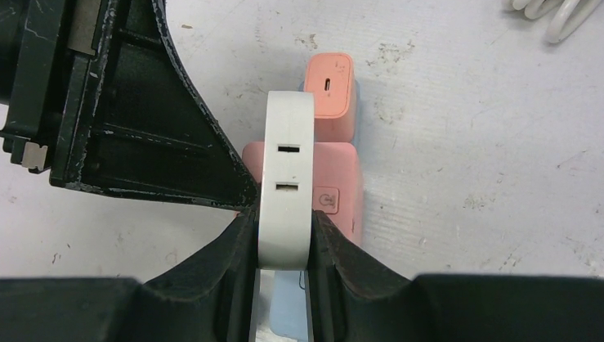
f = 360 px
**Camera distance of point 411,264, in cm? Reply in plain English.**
Relative to the camera, point 411,264 sits at a depth of 23.3 cm.

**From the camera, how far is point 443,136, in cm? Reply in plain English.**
Point 443,136 lies at roughly 25.2 cm from the camera.

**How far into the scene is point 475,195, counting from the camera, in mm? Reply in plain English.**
The camera sees point 475,195 at a depth of 236 mm.

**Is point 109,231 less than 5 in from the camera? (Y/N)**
N

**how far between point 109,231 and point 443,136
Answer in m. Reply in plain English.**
A straight line from point 109,231 to point 443,136 would be 0.274 m long.

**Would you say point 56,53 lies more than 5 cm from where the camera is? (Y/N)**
Y

